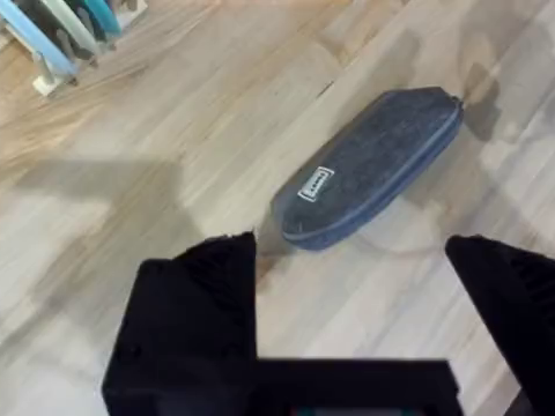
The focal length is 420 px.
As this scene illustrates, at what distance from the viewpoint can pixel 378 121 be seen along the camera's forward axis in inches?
17.00

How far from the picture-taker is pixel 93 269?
1.239 feet

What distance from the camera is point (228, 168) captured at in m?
0.424

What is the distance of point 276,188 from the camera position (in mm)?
443

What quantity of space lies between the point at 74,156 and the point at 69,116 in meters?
0.037

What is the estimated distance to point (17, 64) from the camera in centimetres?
35.8

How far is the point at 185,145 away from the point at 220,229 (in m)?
0.090

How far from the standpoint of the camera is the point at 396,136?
40.8cm

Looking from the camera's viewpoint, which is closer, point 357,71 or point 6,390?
point 6,390

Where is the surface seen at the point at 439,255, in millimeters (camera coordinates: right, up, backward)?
(194, -58, -514)

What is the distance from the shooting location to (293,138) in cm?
45.0

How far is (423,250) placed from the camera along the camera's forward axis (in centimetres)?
50.6

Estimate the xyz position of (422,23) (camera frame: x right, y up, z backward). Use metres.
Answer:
(0.173, 0.220, -0.515)

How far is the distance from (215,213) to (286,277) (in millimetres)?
102

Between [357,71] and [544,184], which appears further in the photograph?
[544,184]

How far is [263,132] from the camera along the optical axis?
1.437 ft

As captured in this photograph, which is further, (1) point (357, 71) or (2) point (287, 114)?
(1) point (357, 71)

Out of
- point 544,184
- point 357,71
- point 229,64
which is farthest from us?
point 544,184

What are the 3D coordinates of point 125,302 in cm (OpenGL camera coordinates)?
(-14.2, -8.8, -38.7)

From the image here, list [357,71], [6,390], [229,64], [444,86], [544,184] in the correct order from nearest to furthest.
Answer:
[6,390], [229,64], [357,71], [444,86], [544,184]

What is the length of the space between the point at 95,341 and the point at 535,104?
1.985 ft

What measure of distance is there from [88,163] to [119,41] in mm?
119

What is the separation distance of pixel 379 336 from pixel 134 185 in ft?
1.033
